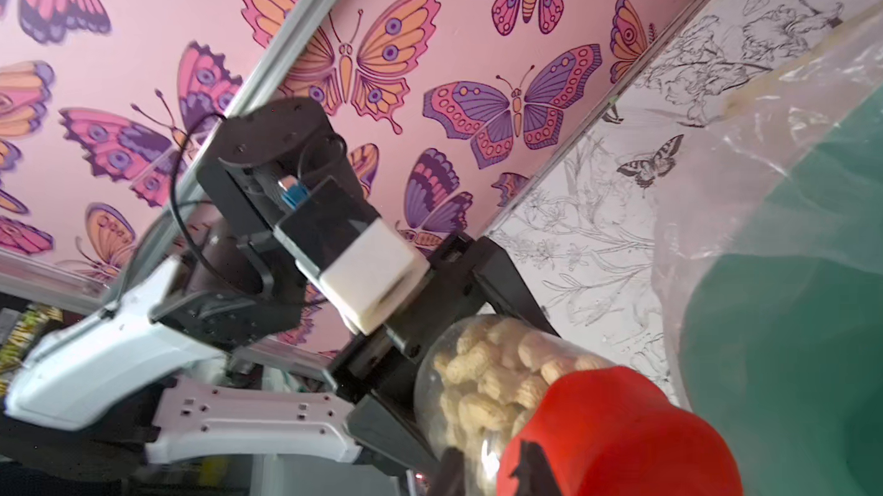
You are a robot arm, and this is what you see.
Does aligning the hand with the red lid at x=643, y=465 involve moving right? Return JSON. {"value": true}
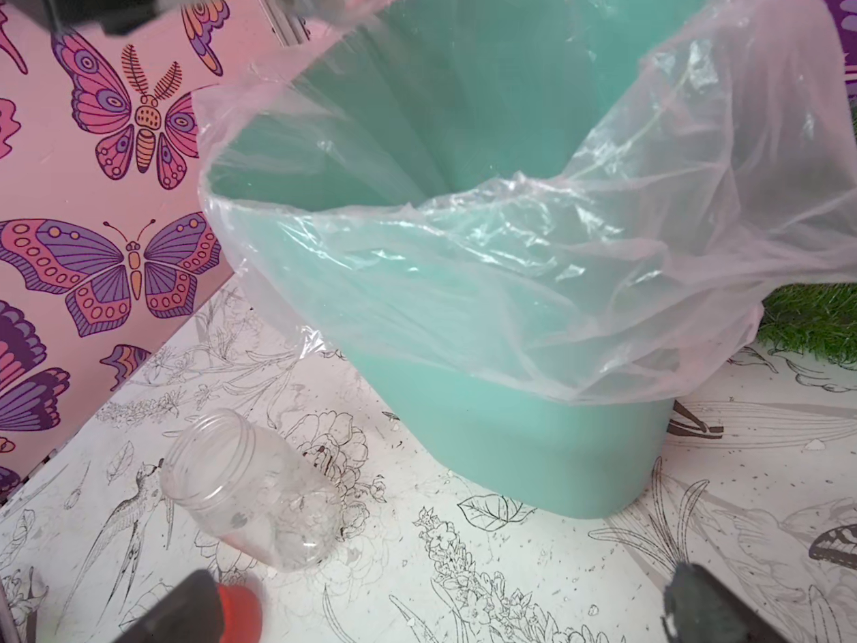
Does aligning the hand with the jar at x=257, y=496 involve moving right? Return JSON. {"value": false}
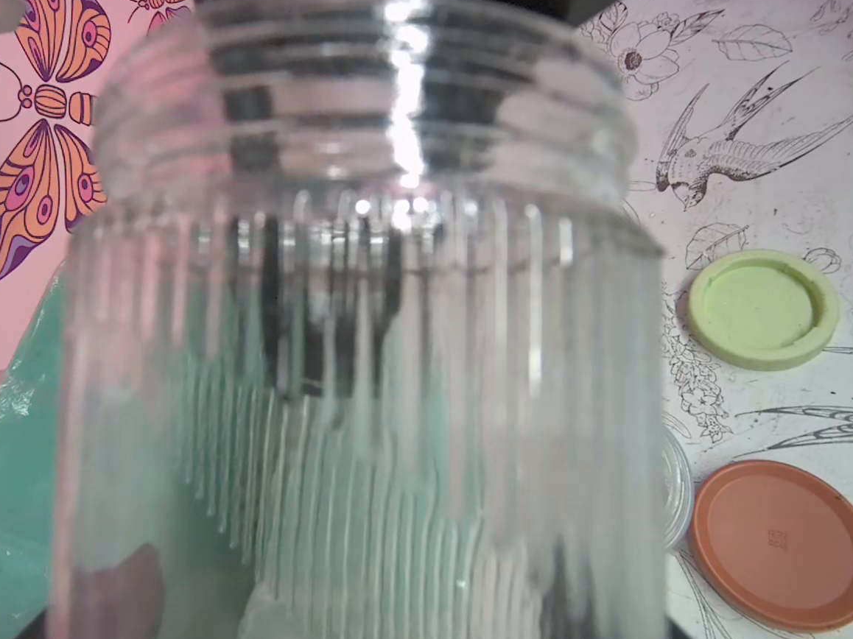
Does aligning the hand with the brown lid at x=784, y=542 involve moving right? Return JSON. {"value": true}
